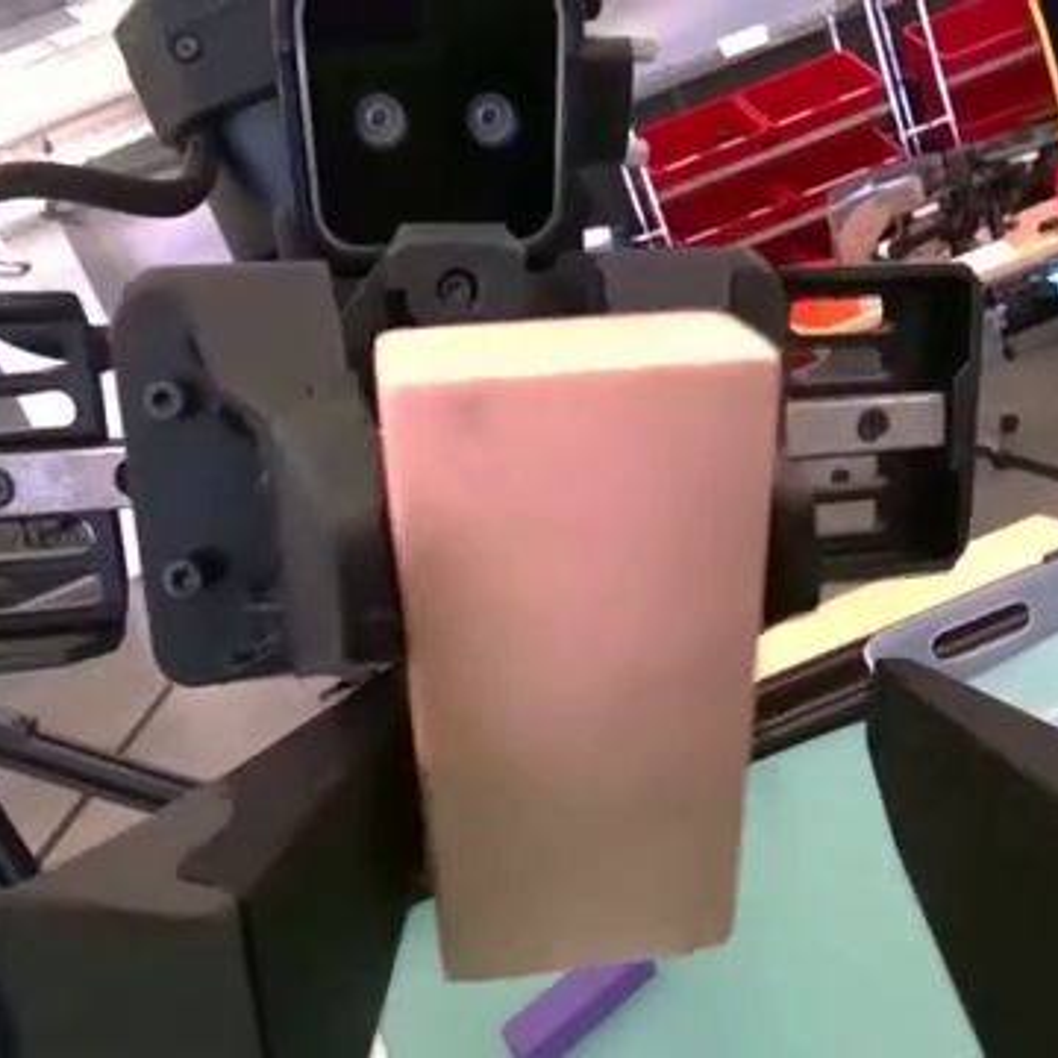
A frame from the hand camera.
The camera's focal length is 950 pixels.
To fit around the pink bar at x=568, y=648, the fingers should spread 3.2 cm.
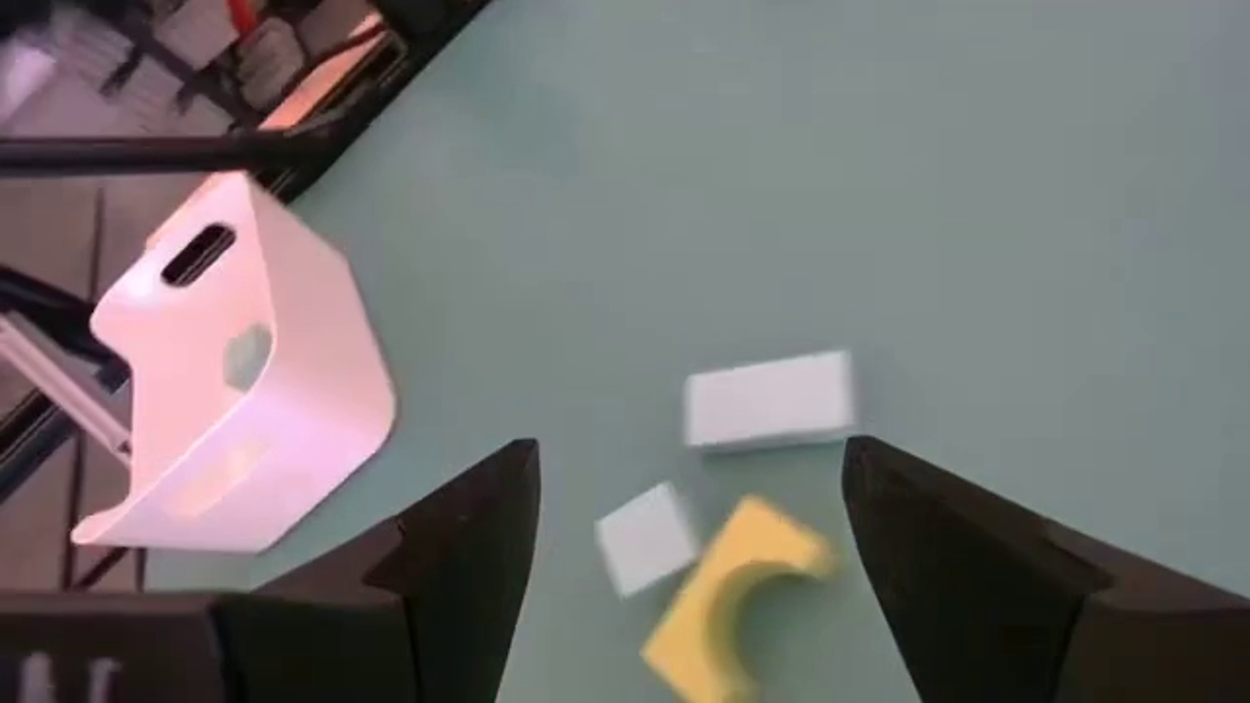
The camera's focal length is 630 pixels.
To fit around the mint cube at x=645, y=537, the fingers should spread 3.2 cm.
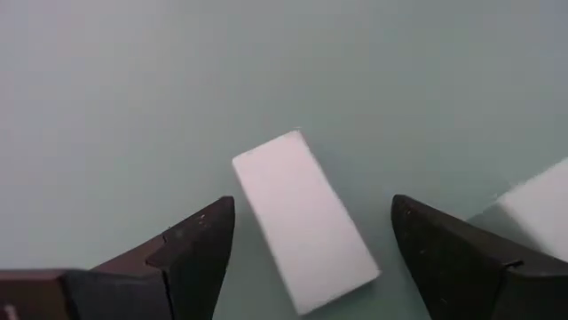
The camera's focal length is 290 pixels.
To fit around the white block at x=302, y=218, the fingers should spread 2.8 cm.
